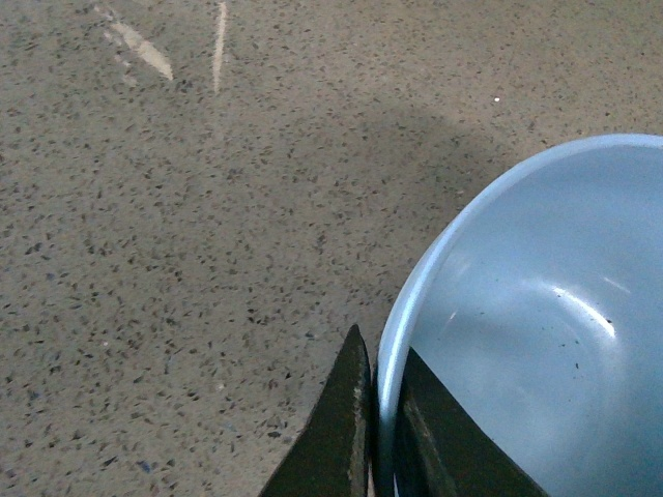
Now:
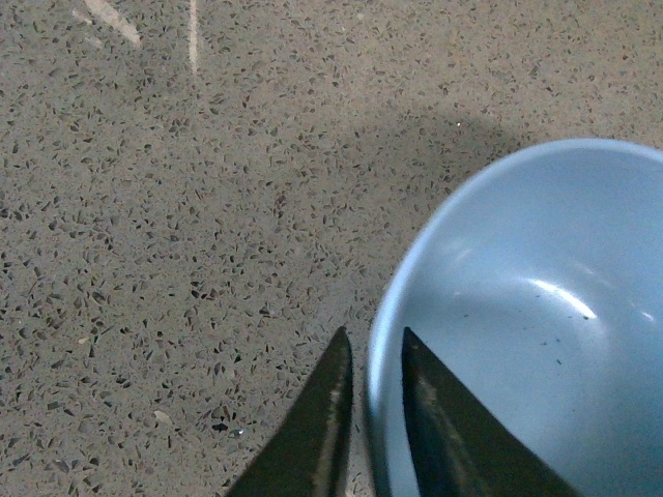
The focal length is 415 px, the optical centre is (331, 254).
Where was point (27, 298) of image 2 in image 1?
[111, 323]
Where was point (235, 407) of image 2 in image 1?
[287, 417]
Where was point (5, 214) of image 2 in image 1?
[92, 250]
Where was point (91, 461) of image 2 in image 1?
[168, 463]
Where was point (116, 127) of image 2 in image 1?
[182, 175]
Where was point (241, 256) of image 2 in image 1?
[289, 286]
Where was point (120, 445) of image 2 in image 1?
[191, 450]
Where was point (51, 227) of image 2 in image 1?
[129, 261]
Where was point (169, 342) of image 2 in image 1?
[230, 361]
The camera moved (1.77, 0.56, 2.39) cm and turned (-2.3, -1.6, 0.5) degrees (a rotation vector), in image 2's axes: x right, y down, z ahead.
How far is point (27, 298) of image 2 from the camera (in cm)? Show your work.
Match in image 1: (111, 323)
Lens distortion: small
Without the rotation = (111, 323) rotated by (2.3, 1.6, -0.5) degrees = (127, 307)
Parallax in x = 127 - 27 = 100 px
Pixels from centre = 127 - 331 = -204 px
Depth = (focal length * move right - pixels from centre * move ahead) / parallax = (415 * 1.77 - (-204) * 2.39) / 100 = (734.55 - (-487.56)) / 100 = 1222.11 / 100 = 12.2 cm
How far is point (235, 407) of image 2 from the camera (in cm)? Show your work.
Match in image 1: (287, 417)
Lens distortion: small
Without the rotation = (287, 417) rotated by (2.3, 1.6, -0.5) degrees = (301, 398)
Parallax in x = 301 - 235 = 66 px
Pixels from centre = 301 - 331 = -30 px
Depth = (focal length * move right - pixels from centre * move ahead) / parallax = (415 * 1.77 - (-30) * 2.39) / 66 = (734.55 - (-71.7)) / 66 = 806.25 / 66 = 12.2 cm
